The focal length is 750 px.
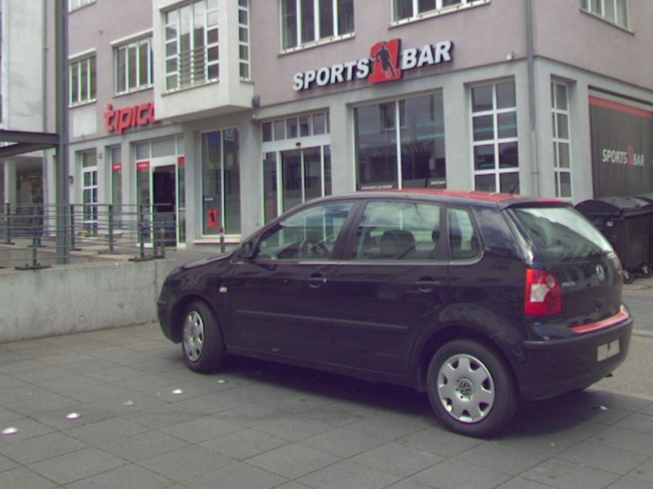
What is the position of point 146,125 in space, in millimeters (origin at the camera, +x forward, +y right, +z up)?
(20774, -5004, 3214)

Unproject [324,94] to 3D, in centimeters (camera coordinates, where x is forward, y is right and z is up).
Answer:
(1604, -3, 317)

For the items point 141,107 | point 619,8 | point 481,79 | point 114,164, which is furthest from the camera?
point 114,164

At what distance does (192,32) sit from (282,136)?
3.59 metres

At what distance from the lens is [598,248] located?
4582mm

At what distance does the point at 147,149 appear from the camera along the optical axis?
21.2m

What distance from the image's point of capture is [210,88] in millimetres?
17550

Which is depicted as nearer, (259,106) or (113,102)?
(259,106)

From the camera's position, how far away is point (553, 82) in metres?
13.3

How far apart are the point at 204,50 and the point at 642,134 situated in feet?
40.4

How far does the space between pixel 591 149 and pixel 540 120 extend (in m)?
2.02

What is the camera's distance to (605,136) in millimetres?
14847

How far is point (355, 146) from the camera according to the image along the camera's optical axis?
52.4 ft

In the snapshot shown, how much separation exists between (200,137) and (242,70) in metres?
2.52

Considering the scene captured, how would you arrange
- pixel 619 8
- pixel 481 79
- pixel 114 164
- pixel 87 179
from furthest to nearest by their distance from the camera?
1. pixel 87 179
2. pixel 114 164
3. pixel 619 8
4. pixel 481 79

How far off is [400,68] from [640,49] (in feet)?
18.8

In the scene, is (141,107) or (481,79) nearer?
(481,79)

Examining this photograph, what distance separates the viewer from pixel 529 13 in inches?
491

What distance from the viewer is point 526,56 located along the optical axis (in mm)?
12738

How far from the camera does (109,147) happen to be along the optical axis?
22314mm

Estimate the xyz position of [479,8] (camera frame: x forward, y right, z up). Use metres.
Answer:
(13.34, 2.81, 4.20)

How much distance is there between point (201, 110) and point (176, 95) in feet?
3.72
